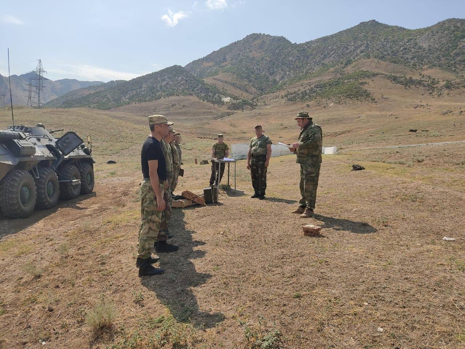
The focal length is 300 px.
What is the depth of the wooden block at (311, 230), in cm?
509.8
